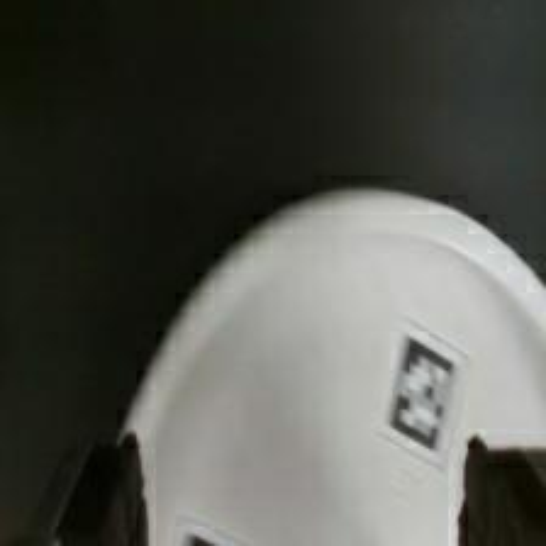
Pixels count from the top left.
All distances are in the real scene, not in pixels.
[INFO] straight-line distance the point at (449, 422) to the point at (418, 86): 3 in
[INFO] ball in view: false
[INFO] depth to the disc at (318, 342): 5 in
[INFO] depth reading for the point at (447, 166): 6 in
